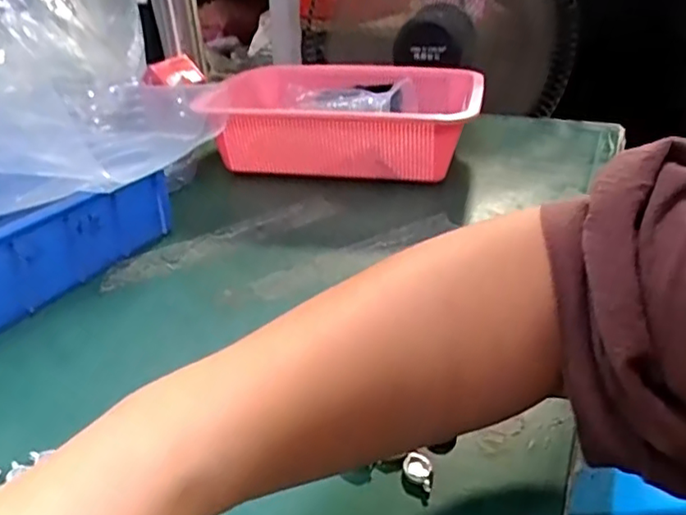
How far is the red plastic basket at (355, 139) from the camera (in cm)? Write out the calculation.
Endpoints: (191, 103), (475, 116)
Actual span ≈ 31.8 cm
Apparent span = √((475 − 191)² + (116 − 103)²) = 284 px
Focal length ≈ 620 px
Depth = focal length × actual span ÷ apparent span = 620 × 31.8 ÷ 284 = 69.4 cm
